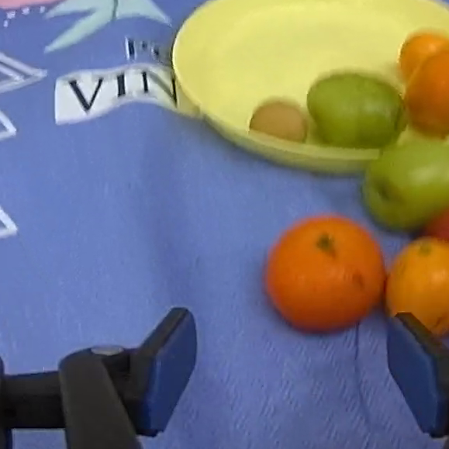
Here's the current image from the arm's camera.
1. Suppose the picture is spun 180°: on which side of the orange at x=326, y=268 does the green fruit at x=412, y=181 land, right or left? Answer in JSON.
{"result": "left"}
2. Looking at the front of a transparency of this image, is the green fruit at x=412, y=181 on the left or right of the orange at x=326, y=268? Answer in JSON.
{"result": "right"}
